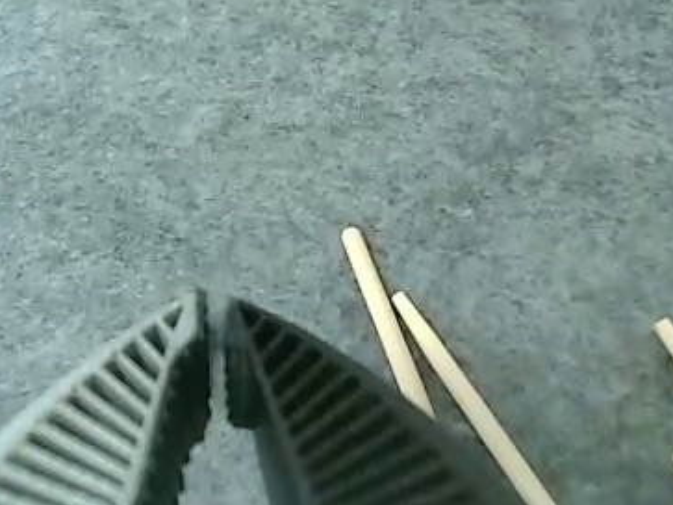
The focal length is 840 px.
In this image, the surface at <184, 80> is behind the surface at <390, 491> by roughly sixteen centimetres.
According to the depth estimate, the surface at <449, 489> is nine centimetres from the camera.
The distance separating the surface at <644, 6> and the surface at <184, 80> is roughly fifteen centimetres.
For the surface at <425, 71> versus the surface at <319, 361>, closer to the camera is the surface at <319, 361>.
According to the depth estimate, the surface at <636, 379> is twenty-one centimetres from the camera.
